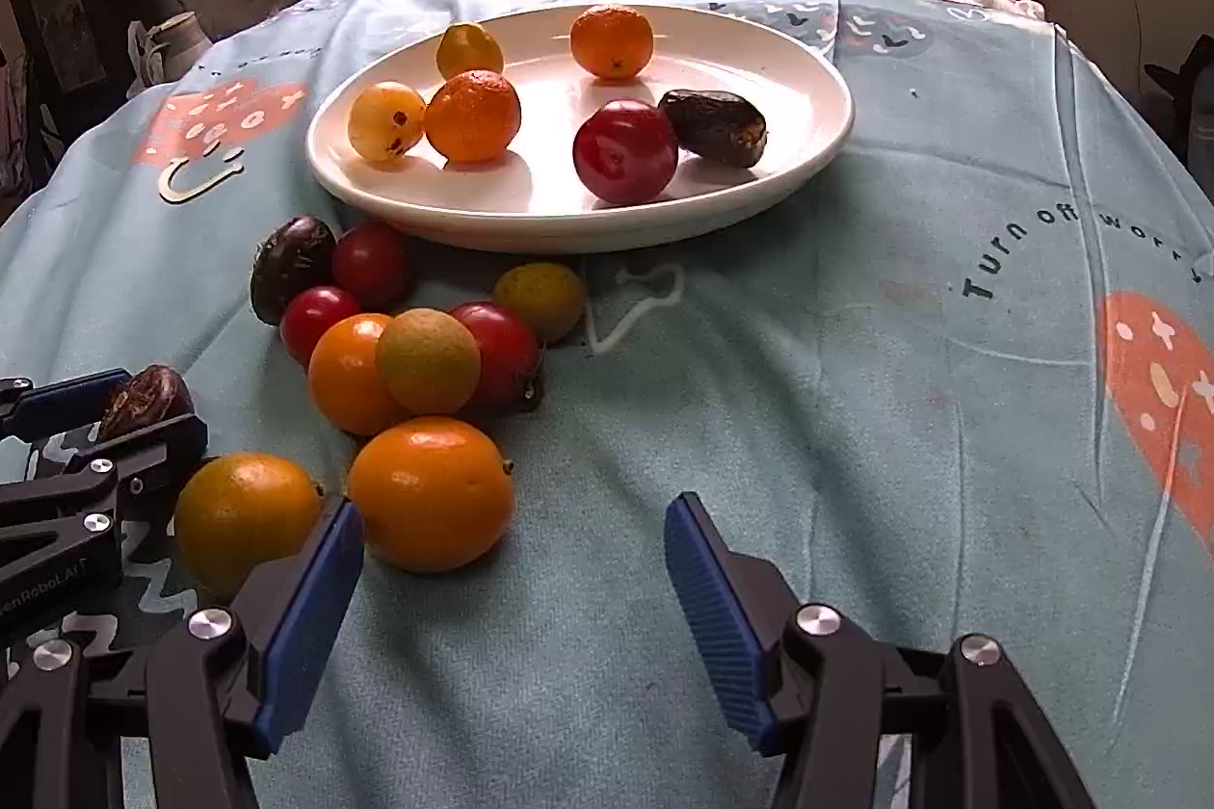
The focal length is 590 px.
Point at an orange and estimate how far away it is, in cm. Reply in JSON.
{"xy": [431, 493], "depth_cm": 12.6}
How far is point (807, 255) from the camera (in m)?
0.19
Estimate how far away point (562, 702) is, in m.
0.11
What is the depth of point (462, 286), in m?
0.21
